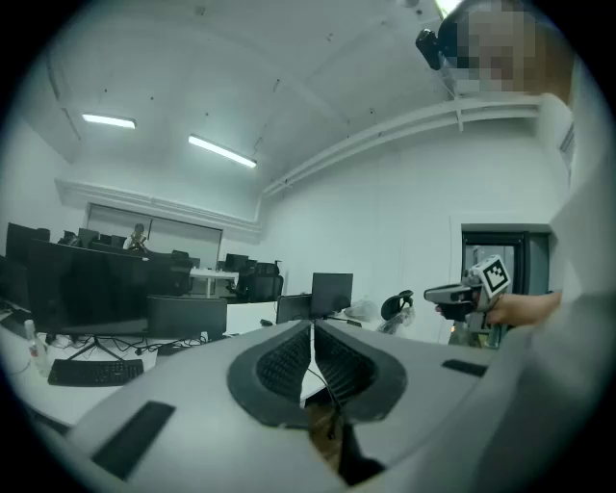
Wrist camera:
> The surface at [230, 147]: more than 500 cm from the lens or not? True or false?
False.
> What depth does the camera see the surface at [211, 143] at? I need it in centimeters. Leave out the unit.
168.1
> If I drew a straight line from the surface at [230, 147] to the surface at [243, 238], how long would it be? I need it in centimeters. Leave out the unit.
226.3
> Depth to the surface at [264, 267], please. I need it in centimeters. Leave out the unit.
183.9
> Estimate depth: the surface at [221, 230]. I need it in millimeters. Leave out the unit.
3469
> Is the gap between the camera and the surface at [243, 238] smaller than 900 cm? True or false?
True.
